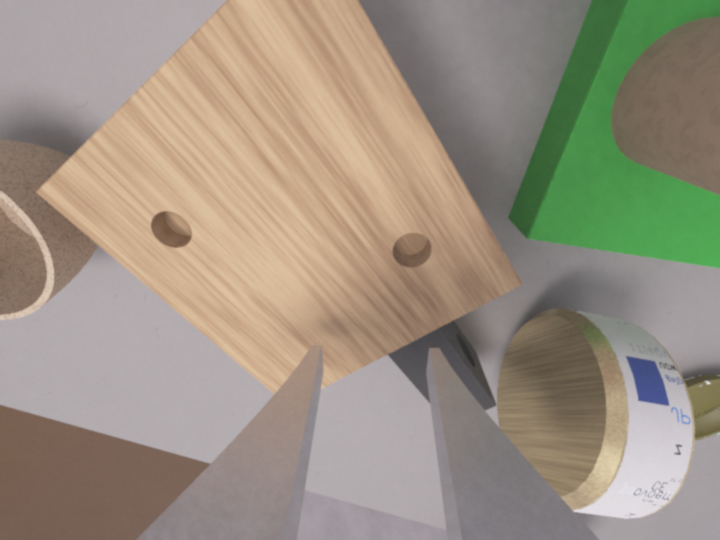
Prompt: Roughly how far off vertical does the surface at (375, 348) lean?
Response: 90°

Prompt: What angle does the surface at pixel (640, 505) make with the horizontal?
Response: 4°

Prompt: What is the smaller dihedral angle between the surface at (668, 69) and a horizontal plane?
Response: 90°

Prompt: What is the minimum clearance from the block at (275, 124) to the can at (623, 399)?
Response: 2 in

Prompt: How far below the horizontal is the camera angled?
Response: 60°

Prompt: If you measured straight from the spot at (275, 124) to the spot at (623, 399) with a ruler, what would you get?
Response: 6 in

